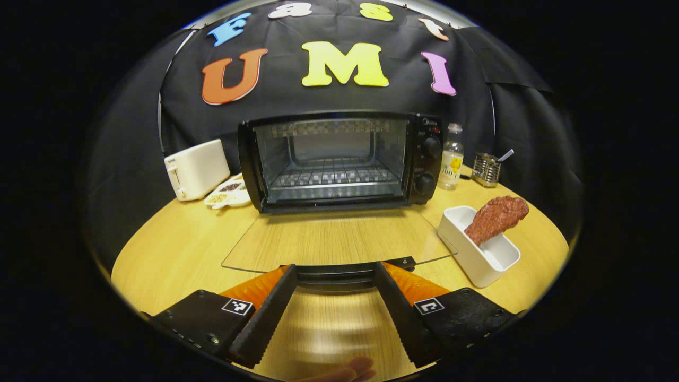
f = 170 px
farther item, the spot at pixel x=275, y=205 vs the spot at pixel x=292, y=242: the spot at pixel x=275, y=205
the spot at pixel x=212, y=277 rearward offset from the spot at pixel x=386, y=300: 0.053 metres
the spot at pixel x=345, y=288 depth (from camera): 0.141 metres
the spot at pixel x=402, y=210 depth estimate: 0.301 metres
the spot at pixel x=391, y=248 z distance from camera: 0.215 metres
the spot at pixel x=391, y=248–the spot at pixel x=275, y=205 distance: 0.209 metres
